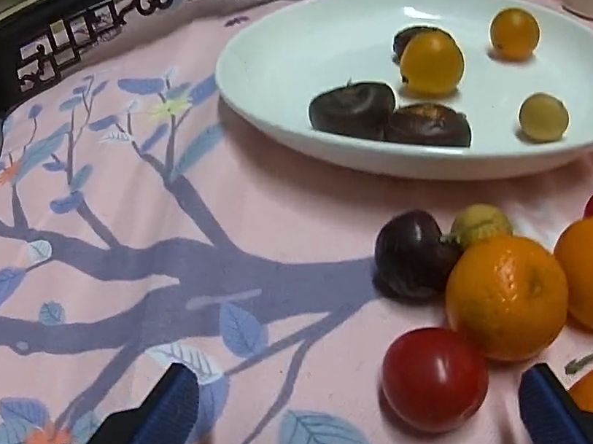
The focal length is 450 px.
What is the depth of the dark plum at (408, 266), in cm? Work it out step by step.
Actual size ~ 3.1 cm
Opposite edges: (394, 297), (432, 216)
Size in pixels = sqrt((432 - 394)**2 + (297 - 216)**2) = 89 px
Distance = focal length * actual size / size in pixels = 450 * 3.1 / 89 = 15.7 cm
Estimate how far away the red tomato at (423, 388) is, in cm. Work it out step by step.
Actual size ~ 2.9 cm
Opposite edges: (398, 416), (467, 341)
Size in pixels = sqrt((467 - 398)**2 + (416 - 341)**2) = 102 px
Distance = focal length * actual size / size in pixels = 450 * 2.9 / 102 = 12.8 cm
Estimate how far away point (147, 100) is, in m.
0.290
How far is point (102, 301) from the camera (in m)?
0.170
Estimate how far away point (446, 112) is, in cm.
19.4
